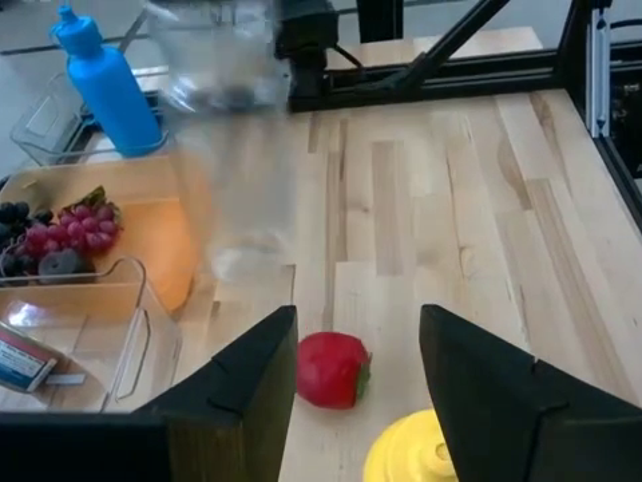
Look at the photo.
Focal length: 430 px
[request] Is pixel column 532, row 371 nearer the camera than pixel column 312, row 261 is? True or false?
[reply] true
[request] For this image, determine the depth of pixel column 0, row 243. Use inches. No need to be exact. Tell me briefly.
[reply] The camera depth at pixel column 0, row 243 is 19 in.
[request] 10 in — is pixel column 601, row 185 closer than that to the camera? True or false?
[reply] false
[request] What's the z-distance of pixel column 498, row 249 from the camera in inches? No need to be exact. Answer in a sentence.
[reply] The distance between the camera and pixel column 498, row 249 comes out to 18 in.
